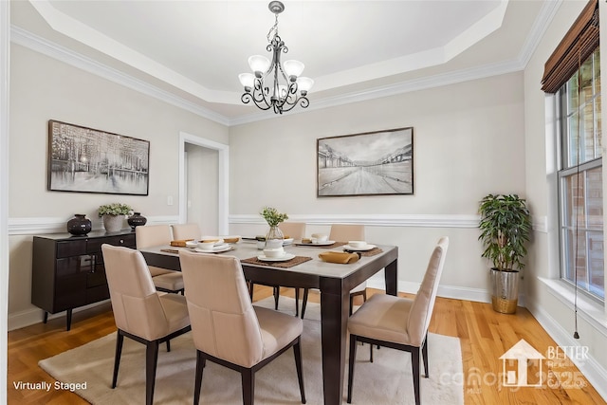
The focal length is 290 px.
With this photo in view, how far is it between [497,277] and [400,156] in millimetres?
1691

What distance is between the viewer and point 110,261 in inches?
64.7

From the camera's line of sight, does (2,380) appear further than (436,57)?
No

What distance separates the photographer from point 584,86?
2.09m

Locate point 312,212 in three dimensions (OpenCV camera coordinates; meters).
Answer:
(0.13, 0.15, 4.32)

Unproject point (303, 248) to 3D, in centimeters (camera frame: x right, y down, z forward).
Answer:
(0, 37, 232)

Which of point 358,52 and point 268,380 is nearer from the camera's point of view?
point 268,380

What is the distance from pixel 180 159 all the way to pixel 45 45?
5.98ft

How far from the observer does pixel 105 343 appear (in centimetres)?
232

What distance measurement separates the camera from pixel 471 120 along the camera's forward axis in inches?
132

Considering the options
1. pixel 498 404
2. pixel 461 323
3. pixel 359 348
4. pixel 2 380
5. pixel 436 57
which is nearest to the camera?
pixel 2 380

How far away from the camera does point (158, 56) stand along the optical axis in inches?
133

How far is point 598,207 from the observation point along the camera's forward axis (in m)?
1.96

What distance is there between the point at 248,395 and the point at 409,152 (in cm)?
318

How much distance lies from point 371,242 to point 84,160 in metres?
3.43

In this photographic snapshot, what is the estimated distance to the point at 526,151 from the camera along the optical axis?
3.06 metres

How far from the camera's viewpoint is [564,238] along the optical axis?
8.02ft

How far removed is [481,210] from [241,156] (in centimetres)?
361

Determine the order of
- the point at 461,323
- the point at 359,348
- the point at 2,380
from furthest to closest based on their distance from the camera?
the point at 461,323, the point at 359,348, the point at 2,380

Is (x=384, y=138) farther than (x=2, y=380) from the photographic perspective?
Yes

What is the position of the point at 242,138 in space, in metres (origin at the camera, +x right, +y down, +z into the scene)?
(-1.04, -1.10, 4.99)

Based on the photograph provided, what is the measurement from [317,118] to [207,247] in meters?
2.87

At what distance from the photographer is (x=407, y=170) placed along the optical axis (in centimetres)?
366
